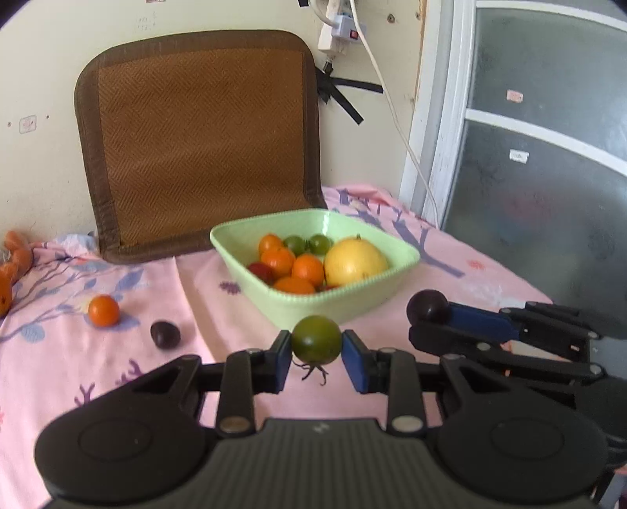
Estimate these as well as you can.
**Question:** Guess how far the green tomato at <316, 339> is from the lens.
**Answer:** ~14.6 cm

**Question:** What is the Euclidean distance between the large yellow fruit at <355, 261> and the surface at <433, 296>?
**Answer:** ~10.7 cm

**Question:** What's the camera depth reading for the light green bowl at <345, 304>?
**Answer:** ~23.4 cm

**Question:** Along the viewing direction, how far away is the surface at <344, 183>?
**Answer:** ~58.6 cm

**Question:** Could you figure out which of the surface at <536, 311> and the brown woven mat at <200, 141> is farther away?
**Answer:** The brown woven mat at <200, 141>

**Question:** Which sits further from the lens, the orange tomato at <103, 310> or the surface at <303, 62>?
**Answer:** The surface at <303, 62>

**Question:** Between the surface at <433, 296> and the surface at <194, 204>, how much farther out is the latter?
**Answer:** ~25.9 cm

